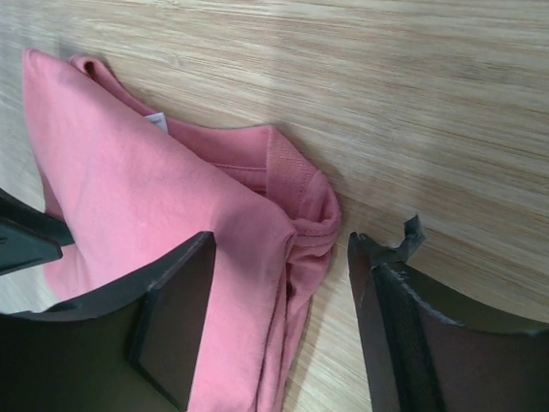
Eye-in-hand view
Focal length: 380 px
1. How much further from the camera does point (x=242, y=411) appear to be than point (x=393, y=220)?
5.9 cm
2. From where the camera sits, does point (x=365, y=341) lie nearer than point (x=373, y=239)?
yes
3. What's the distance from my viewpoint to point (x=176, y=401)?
10.0 cm
